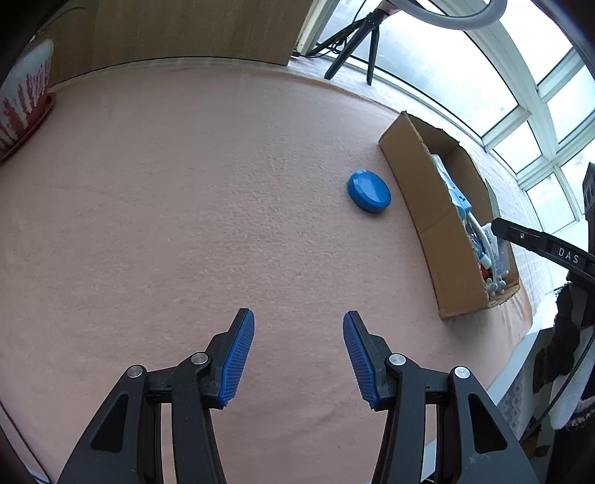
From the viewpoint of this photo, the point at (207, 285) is 15 cm away.
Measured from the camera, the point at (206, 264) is 15 cm away.
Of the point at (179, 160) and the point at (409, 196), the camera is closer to the point at (179, 160).
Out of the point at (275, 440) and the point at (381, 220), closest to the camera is the point at (275, 440).
